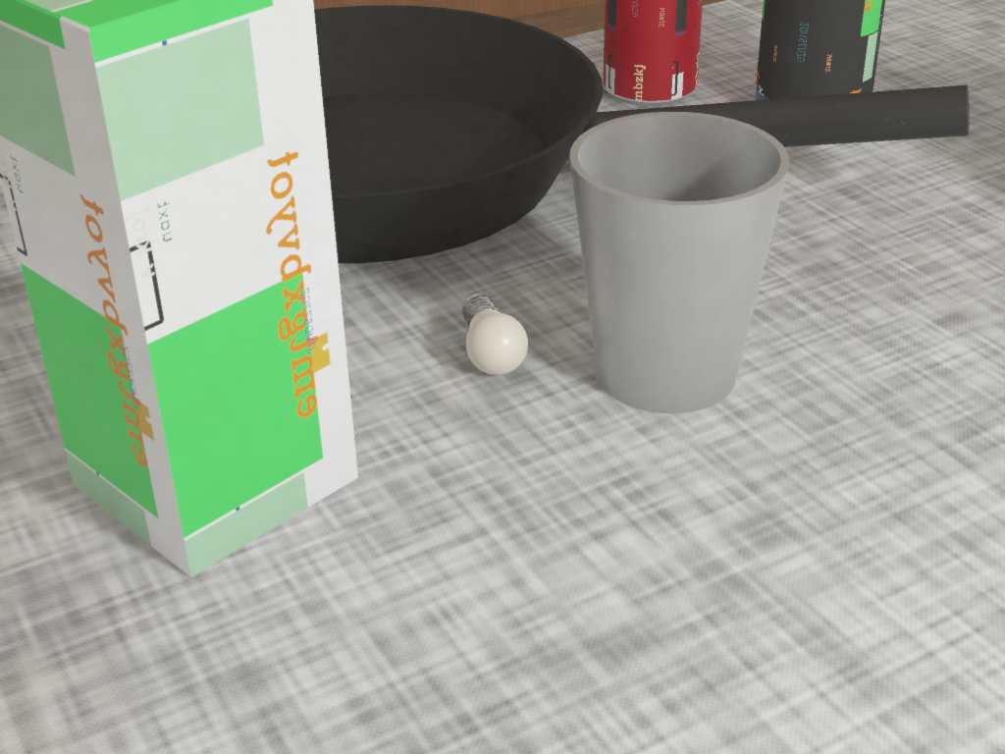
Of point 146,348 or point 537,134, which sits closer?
point 146,348

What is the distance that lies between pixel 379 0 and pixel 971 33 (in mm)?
2655

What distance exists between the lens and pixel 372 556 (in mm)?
471

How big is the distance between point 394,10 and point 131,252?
16.96 inches

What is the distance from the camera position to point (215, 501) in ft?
1.500

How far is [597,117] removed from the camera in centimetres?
65.8

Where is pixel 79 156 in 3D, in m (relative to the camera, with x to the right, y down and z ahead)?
(-0.118, -0.061, 0.392)

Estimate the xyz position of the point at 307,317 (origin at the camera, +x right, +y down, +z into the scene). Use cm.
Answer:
(-6.3, -1.9, 45.6)

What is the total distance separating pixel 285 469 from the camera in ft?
1.561

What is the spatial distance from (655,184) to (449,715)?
233 millimetres

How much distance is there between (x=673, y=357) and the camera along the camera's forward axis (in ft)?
1.699

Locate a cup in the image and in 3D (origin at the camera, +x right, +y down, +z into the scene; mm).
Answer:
(673, 253), at (59, -43, 487)

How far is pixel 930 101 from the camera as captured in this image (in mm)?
603

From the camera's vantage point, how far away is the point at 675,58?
29.98 inches

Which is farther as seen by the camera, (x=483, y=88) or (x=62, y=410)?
(x=483, y=88)

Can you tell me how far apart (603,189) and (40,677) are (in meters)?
0.241

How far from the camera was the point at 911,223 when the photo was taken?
660 millimetres

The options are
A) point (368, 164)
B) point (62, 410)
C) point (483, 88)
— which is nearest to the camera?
point (62, 410)
